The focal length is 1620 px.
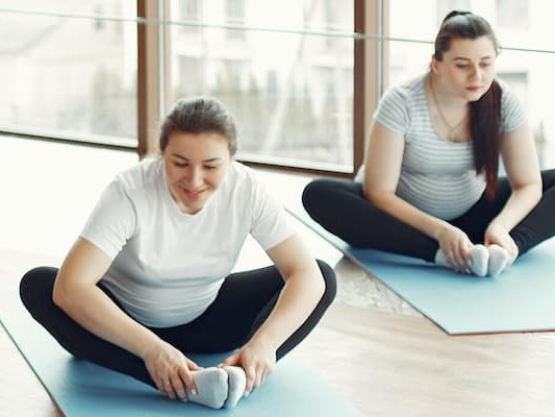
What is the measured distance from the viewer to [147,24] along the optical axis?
24.2 feet

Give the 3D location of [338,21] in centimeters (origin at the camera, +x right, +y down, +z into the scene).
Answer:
(26, -78, 671)

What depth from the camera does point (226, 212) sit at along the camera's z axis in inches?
138

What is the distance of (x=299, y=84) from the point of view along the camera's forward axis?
698 cm

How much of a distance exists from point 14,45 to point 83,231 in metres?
5.25

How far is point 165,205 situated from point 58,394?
0.46 meters

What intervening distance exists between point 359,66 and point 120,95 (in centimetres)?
167

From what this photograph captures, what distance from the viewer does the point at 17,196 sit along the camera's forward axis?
628cm

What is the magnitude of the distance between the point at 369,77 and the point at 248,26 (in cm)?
78

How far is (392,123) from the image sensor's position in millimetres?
4757

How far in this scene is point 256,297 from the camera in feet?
12.1

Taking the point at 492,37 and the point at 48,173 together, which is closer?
the point at 492,37

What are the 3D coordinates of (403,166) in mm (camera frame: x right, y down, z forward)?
(385, -129, 4940)

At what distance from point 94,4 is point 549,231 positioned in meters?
3.50

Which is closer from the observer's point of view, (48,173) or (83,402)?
(83,402)

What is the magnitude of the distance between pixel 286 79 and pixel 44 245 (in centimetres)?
207

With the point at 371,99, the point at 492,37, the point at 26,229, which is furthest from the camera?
the point at 371,99

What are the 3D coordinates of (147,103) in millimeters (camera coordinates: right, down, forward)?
(-601, -483, 7472)

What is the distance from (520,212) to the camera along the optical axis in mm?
4774

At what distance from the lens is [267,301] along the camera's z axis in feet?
12.1

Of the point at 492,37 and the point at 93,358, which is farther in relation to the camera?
the point at 492,37

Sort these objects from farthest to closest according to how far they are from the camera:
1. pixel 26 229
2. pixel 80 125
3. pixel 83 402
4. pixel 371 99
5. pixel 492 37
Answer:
pixel 80 125
pixel 371 99
pixel 26 229
pixel 492 37
pixel 83 402

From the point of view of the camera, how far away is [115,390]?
346 centimetres
